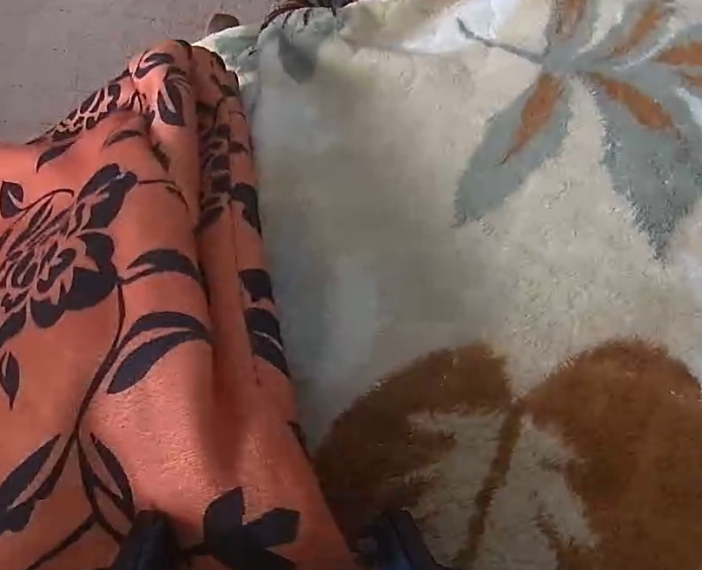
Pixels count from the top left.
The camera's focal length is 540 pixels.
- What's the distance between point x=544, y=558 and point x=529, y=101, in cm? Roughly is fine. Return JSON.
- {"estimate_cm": 15}
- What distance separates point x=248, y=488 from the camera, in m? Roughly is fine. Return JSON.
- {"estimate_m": 0.10}
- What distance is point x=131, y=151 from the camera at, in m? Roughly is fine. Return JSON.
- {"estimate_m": 0.16}
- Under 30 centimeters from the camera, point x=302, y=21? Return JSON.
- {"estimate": true}
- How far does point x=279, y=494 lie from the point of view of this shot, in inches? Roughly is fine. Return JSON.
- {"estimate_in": 4}
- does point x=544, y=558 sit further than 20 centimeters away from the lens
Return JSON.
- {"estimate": false}
